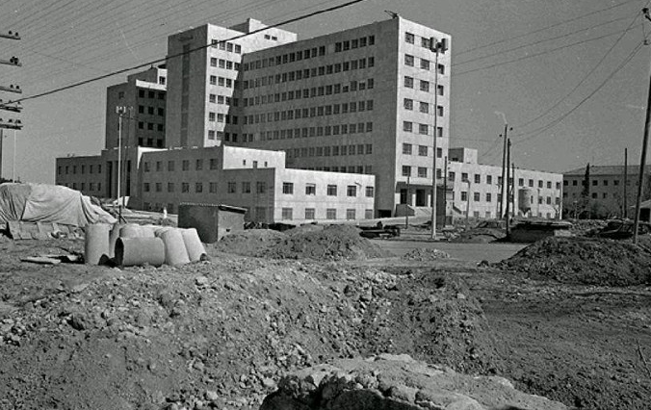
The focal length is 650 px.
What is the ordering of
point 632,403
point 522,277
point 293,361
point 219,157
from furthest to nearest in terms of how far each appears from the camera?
point 219,157 → point 522,277 → point 293,361 → point 632,403

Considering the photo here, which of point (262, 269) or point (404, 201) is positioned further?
point (404, 201)

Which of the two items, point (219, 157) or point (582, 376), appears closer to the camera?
point (582, 376)

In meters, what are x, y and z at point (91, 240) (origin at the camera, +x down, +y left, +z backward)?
(1.14, 7.61, -21.31)

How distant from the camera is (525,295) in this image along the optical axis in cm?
1579

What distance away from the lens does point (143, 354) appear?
8293 mm

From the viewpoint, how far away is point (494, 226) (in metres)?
54.0

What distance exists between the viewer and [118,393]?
777 cm

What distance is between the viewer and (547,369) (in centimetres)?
875

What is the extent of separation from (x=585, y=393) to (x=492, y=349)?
1.52m

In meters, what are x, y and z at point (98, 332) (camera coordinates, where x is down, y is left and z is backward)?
(1.65, 2.94, -8.49)

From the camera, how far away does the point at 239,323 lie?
30.1 ft

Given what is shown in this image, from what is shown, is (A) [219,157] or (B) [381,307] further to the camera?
(A) [219,157]

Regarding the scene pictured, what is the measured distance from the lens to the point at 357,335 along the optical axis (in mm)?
9658

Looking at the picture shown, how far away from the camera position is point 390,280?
35.4 ft

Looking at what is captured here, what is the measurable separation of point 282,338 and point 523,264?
14.7 meters

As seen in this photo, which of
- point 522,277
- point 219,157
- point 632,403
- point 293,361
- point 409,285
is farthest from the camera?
point 219,157

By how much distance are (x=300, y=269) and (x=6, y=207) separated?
98.8 feet

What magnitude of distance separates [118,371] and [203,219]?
26459mm

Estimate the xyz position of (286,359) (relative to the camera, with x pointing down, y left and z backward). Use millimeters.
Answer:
(2115, 533, -8933)

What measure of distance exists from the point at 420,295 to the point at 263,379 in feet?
9.80

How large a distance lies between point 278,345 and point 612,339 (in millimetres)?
5654

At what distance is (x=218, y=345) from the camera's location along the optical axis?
8.74 meters
